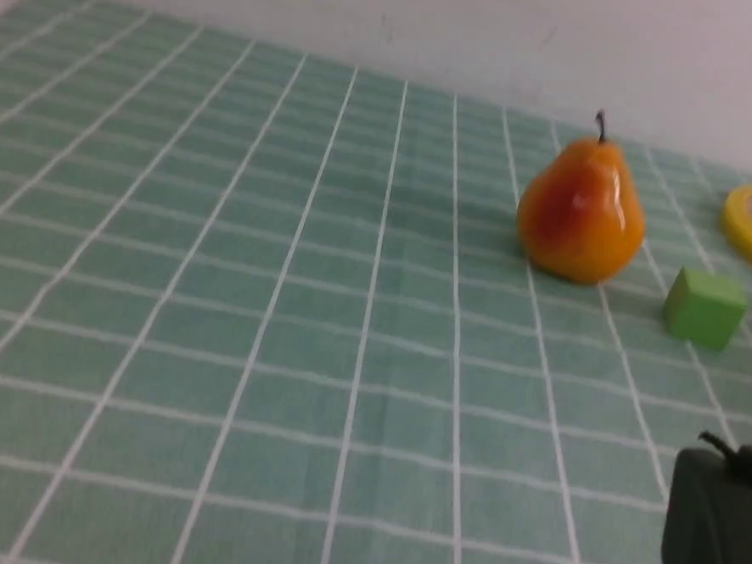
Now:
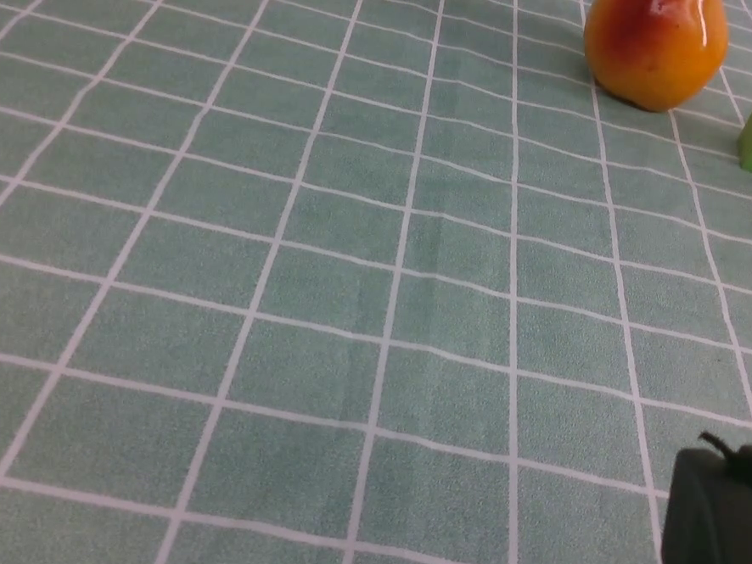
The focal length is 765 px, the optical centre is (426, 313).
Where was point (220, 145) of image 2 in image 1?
[177, 331]
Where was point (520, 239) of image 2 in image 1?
[463, 409]
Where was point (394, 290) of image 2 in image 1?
[341, 466]
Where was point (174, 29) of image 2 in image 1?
[139, 225]
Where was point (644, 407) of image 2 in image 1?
out of view
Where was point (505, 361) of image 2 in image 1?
[449, 533]
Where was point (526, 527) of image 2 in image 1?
out of view
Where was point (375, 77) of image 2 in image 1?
[326, 263]
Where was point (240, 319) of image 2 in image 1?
[189, 502]
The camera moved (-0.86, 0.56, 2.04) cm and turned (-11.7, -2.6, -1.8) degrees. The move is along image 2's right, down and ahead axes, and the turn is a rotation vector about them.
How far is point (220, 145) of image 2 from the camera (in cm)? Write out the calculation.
In image 1: (177, 331)
Lens distortion: small
Without the rotation = (177, 331) rotated by (11.7, 2.6, 1.8) degrees = (213, 167)
Disparity in y = 167 - 145 = 22 px
Pixels from centre = 167 - 313 = -146 px
Depth = (focal length * move down - pixels from centre * move ahead) / disparity = (765 * 0.56 - (-146) * 2.04) / 22 = (428.4 - (-297.84)) / 22 = 726.24 / 22 = 33.0 cm
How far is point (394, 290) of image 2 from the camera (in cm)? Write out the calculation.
In image 1: (341, 466)
Lens distortion: small
Without the rotation = (341, 466) rotated by (11.7, 2.6, 1.8) degrees = (375, 305)
Disparity in x = 375 - 394 = -19 px
Pixels from centre = 375 - 426 = -51 px
Depth = (focal length * move right - pixels from centre * move ahead) / disparity = (765 * (-0.86) - (-51) * 2.04) / (-19) = (-657.9 - (-104.04)) / (-19) = -553.86 / (-19) = 29.2 cm
